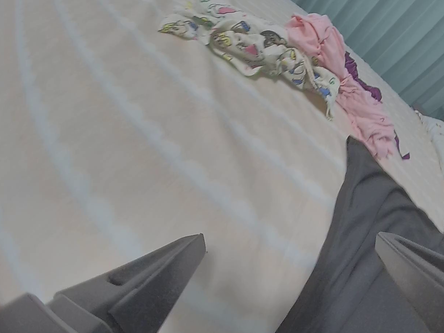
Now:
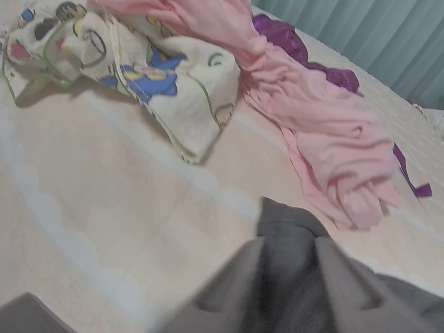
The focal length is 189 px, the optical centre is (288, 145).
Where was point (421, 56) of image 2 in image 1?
[430, 71]
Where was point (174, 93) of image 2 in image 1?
[330, 95]
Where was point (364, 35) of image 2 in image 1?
[386, 44]
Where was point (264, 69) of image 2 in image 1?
[345, 86]
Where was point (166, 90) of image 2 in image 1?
[329, 93]
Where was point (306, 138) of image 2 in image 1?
[361, 119]
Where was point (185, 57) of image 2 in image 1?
[321, 76]
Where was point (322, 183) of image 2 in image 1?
[367, 136]
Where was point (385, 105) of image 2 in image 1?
[392, 108]
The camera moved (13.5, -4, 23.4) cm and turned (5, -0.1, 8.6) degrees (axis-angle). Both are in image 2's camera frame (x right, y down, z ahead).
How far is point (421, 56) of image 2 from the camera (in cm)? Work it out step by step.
Match in image 1: (430, 71)
Lens distortion: too large to triangulate
Depth by eye ≈ 104.0 cm
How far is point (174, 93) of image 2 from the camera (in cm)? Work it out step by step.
Match in image 1: (330, 95)
Lens distortion: too large to triangulate
Depth by eye ≈ 10.4 cm
